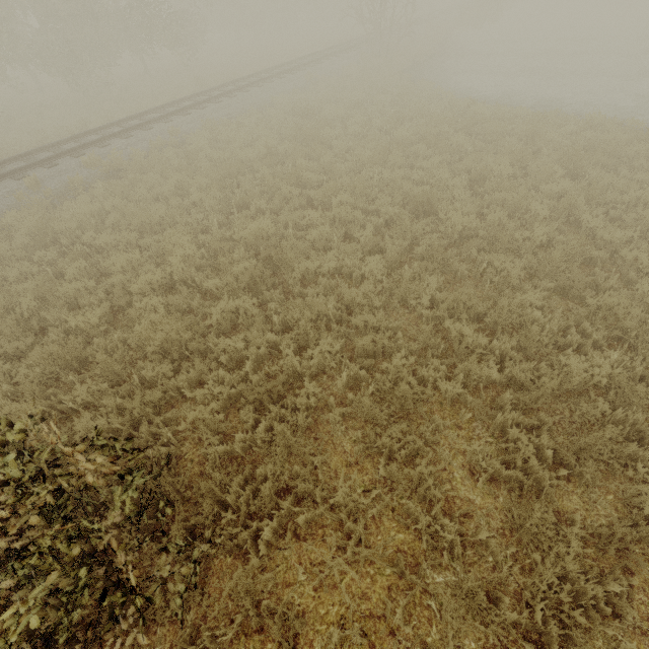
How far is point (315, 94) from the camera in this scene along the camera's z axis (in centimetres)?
1700

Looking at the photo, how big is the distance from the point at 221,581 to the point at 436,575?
226 cm

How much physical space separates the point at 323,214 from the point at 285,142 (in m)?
4.70

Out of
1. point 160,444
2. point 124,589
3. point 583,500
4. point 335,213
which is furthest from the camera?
point 335,213

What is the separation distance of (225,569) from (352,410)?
7.42 feet

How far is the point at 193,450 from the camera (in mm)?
4477

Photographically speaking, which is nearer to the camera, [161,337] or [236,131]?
[161,337]

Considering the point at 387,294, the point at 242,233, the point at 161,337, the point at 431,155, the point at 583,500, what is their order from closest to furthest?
the point at 583,500 < the point at 161,337 < the point at 387,294 < the point at 242,233 < the point at 431,155

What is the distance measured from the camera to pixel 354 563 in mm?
3465

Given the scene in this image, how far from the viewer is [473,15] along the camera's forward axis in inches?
1129

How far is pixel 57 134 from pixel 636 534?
2217 cm

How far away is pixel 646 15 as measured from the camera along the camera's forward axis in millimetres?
27219

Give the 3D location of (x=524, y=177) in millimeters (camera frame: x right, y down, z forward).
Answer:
(5101, -3732, 8266)

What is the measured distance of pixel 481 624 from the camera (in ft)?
10.1

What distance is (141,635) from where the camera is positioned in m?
2.39

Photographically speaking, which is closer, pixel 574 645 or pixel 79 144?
pixel 574 645

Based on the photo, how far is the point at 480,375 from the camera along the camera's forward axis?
459 centimetres

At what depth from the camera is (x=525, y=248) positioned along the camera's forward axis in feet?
21.3

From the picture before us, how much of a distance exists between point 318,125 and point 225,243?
8157 millimetres

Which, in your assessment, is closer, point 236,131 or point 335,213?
point 335,213

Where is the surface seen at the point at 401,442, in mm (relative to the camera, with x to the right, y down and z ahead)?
(918, 1416, 3891)

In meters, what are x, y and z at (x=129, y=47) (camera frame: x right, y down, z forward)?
(-13.35, -18.96, 22.19)
